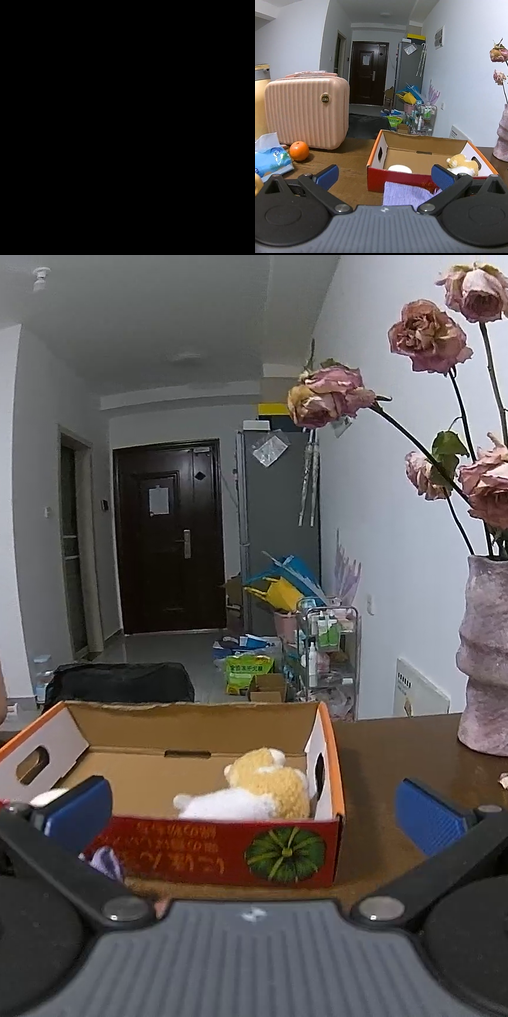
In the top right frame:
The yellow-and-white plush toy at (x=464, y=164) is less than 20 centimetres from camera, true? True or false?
False
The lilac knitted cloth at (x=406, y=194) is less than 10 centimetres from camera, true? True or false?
False
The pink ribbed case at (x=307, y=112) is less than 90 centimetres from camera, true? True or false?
True
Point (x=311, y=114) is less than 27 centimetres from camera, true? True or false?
False
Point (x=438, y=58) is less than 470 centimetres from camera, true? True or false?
True
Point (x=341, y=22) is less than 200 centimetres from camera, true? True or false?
False
